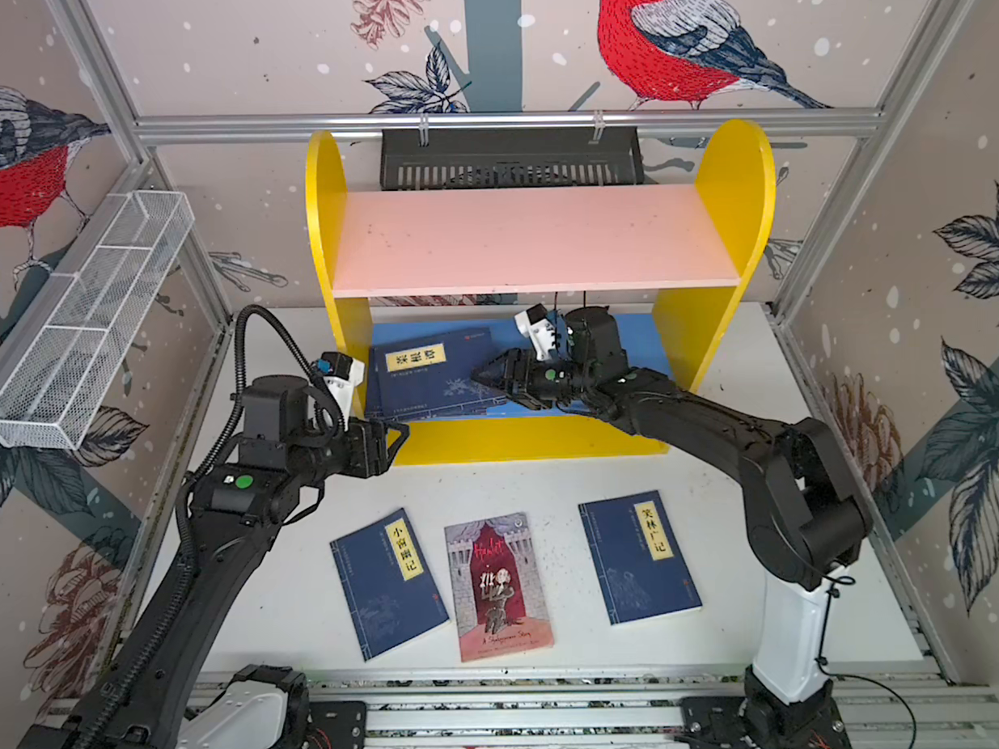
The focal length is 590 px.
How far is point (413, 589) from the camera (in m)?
0.86
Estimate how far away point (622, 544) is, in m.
0.90
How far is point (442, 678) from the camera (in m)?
0.81
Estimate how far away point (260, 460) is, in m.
0.59
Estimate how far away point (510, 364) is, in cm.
81.9
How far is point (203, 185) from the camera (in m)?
1.03
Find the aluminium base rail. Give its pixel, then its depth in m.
(446, 726), 0.761 m
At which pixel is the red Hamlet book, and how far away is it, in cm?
(500, 607), 83.9 cm
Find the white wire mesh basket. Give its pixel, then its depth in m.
(48, 401), 0.705 m
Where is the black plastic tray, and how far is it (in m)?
(433, 164), 0.955 m
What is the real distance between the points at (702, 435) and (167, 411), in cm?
96.5
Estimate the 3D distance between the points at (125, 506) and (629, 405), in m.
0.81
